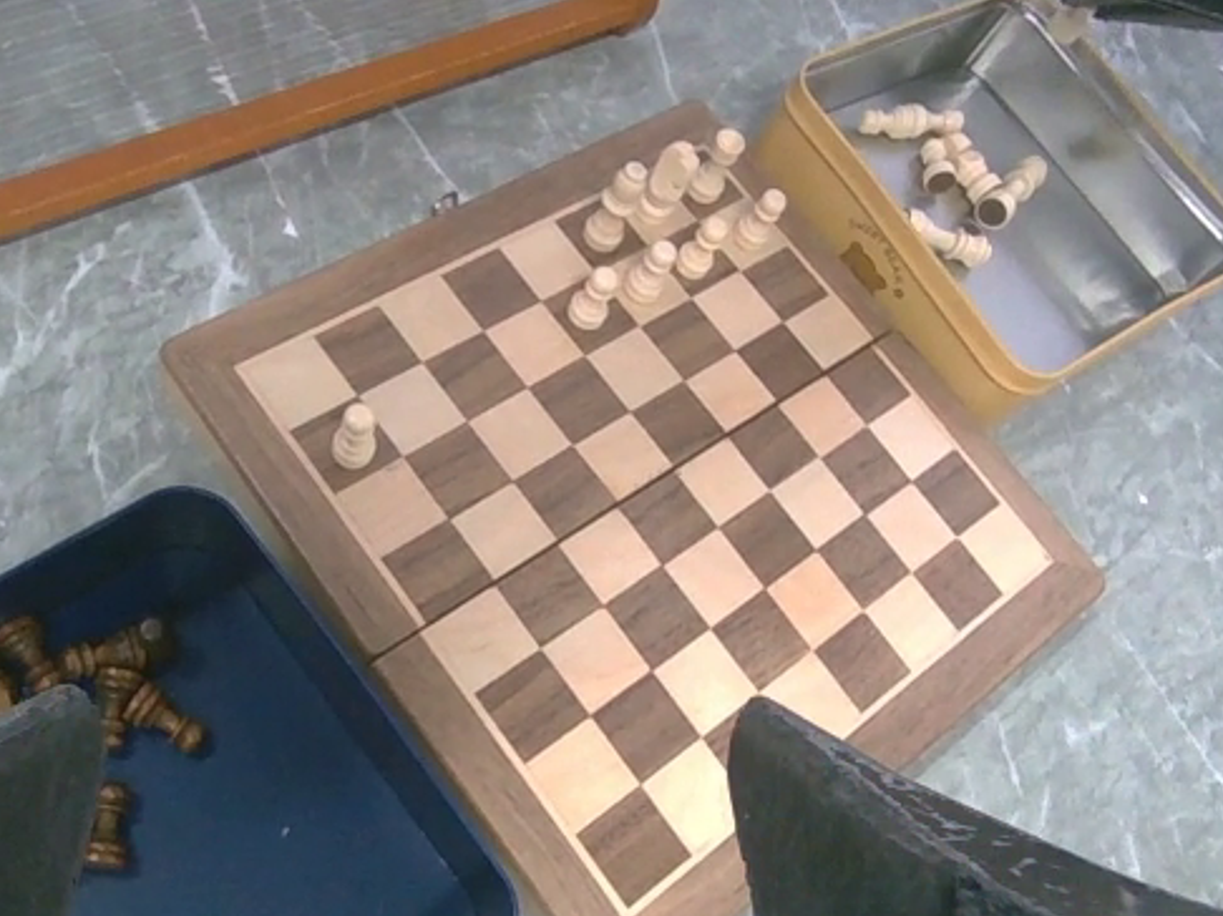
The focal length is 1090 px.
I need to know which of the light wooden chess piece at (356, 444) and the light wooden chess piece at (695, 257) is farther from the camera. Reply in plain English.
Of the pair the light wooden chess piece at (356, 444) and the light wooden chess piece at (695, 257), the one farther out is the light wooden chess piece at (695, 257).

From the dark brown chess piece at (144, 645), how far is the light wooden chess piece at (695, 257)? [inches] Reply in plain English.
Measured point to point, the dark brown chess piece at (144, 645) and the light wooden chess piece at (695, 257) are 11.0 inches apart.

